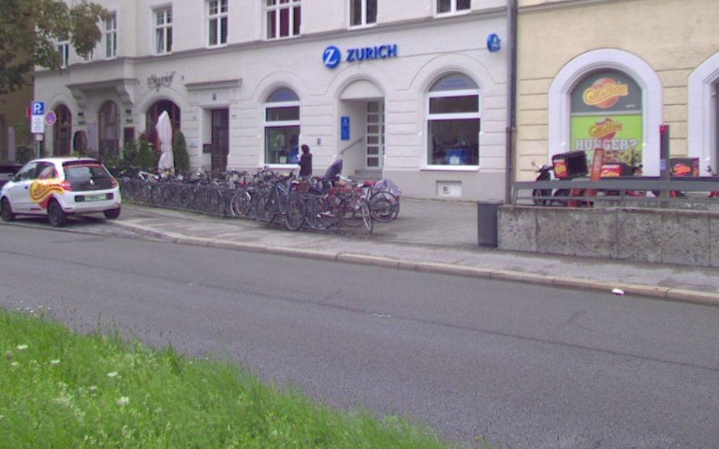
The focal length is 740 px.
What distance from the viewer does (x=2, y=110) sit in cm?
4468

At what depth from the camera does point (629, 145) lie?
18993mm

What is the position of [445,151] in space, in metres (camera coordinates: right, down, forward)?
(2.84, -2.41, 25.02)

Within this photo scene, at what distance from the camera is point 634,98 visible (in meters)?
18.8

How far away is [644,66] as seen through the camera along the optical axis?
18.4 metres

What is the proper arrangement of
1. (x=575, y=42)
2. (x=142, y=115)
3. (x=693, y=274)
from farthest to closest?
1. (x=142, y=115)
2. (x=575, y=42)
3. (x=693, y=274)

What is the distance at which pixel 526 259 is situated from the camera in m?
11.2

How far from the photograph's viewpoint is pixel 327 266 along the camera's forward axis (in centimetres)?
1120

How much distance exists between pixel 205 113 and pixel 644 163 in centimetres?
1650

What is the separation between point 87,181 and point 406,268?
940cm

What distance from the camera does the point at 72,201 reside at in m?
16.7

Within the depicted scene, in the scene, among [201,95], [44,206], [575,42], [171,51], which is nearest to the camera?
[44,206]

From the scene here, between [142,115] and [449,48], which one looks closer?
[449,48]

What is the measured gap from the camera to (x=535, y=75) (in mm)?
20058

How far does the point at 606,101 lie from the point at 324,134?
9182mm

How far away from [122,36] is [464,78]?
52.8 ft

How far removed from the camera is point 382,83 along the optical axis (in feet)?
75.7

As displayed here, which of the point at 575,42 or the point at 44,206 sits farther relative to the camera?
the point at 575,42

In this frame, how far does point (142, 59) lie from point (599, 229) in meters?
24.1

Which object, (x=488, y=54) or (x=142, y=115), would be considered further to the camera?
(x=142, y=115)

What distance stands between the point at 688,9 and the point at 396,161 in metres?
8.99

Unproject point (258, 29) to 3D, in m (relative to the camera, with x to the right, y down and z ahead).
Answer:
(-3.66, -6.84, 26.24)

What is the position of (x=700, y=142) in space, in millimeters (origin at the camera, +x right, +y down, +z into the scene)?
(7896, -1877, 17807)
